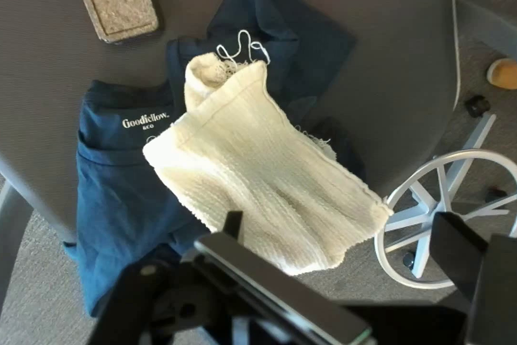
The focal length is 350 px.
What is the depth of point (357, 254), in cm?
140.6
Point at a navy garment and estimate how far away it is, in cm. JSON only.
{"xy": [128, 191], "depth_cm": 31.5}
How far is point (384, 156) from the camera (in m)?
0.38
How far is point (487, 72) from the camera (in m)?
1.16
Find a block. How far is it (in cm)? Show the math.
Position in the image: (122, 18)
Edges: (92, 22), (159, 22)
Apparent size = 159 - 92 = 67 px
Real size: about 5.1 cm
Distance = focal length * real size / apparent size = 350 * 5.1 / 67 = 26.6 cm
